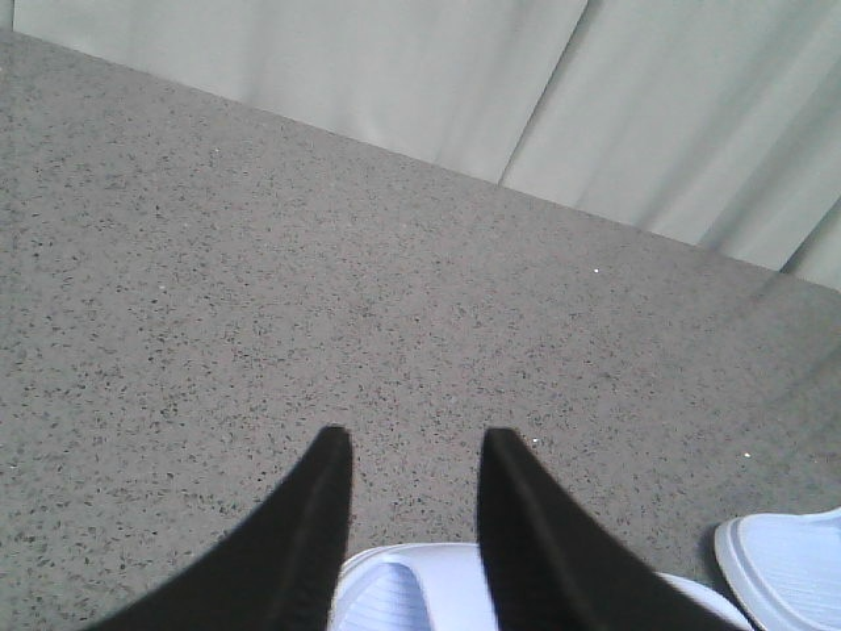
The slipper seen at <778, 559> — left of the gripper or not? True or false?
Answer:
False
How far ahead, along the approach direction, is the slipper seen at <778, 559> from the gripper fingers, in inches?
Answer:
8.0 inches
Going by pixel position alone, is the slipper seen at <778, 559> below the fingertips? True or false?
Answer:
True
